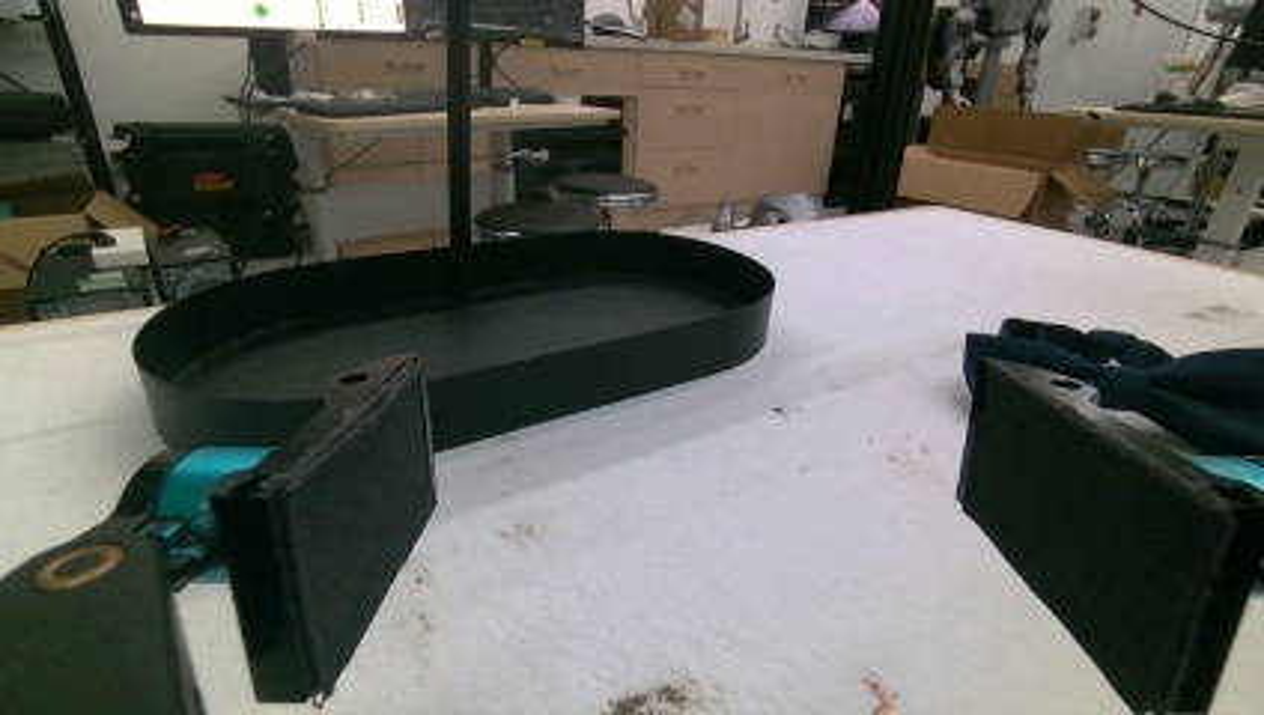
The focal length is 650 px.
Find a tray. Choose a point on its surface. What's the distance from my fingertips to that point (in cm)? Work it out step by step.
Where the fingertips would meet: pixel (687, 400), depth: about 11.4 cm
Tray: pixel (555, 323), depth: about 35.6 cm
Forward = object depth - fingertip depth = 35.6 - 11.4 = 24.2 cm
Right of the fingertips: about -5.2 cm
Down from the fingertips: about -2.6 cm
Total distance = sqrt(forward^2 + right^2 + down^2) = sqrt(24.2^2 + (-5.2)^2 + (-2.6)^2) = 24.9 cm
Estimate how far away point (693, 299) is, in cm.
40.2
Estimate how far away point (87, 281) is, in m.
1.196
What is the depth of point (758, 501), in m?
0.219
